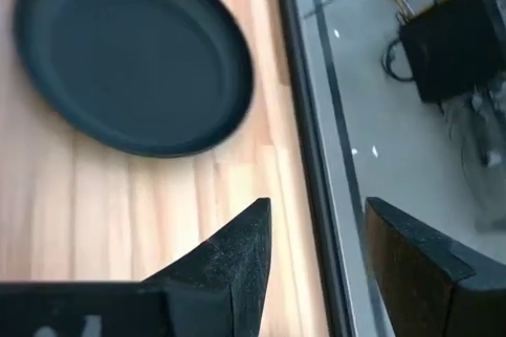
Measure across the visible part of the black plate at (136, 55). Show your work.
True size ≈ 19.1 cm
Opposite edges: (20, 59), (250, 59)
Size in pixels = 250 − 20 = 230 px
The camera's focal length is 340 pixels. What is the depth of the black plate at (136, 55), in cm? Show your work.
Depth = focal length × true size / size in pixels = 340 × 19.1 / 230 = 28.2 cm
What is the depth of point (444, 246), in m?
0.072
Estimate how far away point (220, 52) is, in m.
0.349
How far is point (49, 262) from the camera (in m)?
0.227
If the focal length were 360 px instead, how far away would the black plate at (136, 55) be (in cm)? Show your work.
Depth = focal length × true size / size in pixels = 360 × 19.1 / 230 = 29.9 cm
